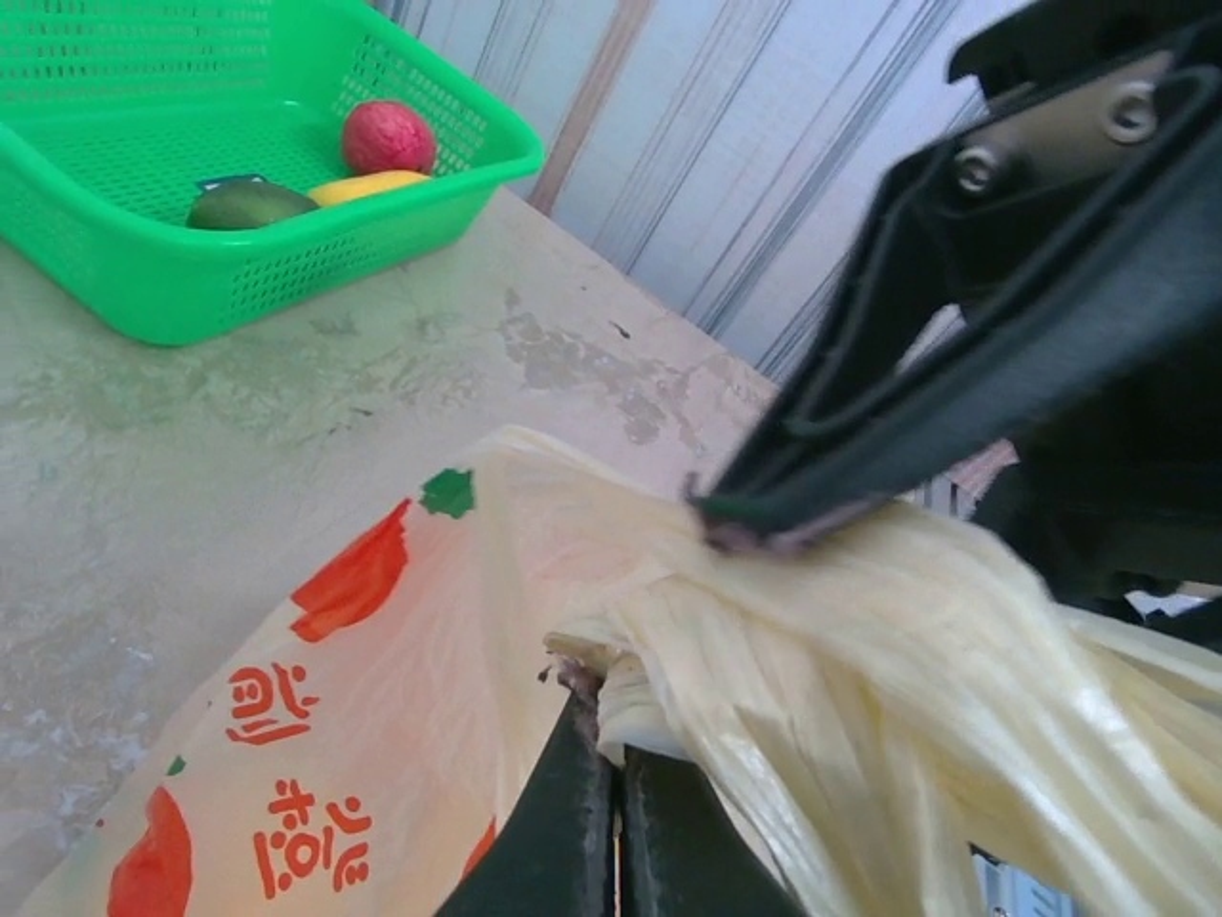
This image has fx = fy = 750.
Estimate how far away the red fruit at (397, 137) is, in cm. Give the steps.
Actual size ≈ 6.9 cm
Opposite edges: (342, 137), (434, 137)
Apparent size = 434 - 342 = 92 px
Depth = focal length × actual size / apparent size = 750 × 6.9 / 92 = 56.2 cm
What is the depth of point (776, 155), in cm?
68.0
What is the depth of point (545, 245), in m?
0.68
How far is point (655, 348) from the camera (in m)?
0.65
